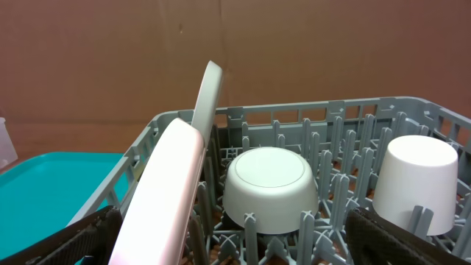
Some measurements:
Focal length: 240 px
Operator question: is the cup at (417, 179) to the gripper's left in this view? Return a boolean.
False
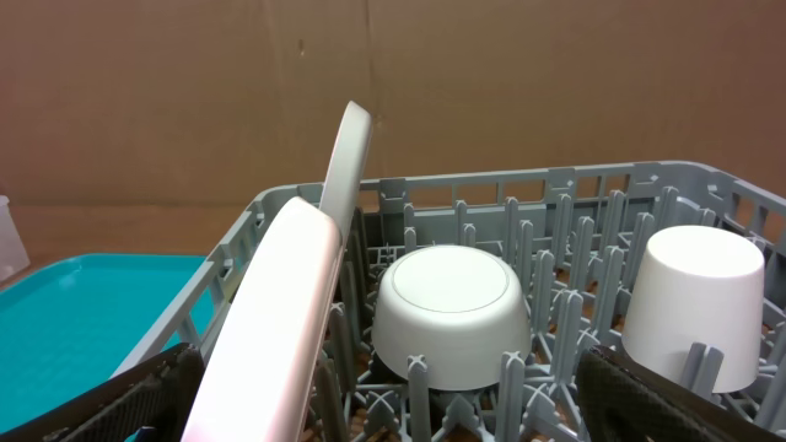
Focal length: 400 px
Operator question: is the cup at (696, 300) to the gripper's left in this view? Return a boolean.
False
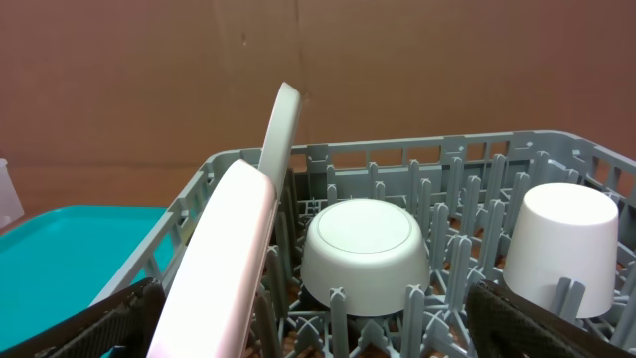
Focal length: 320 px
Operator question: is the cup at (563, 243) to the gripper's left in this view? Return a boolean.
False
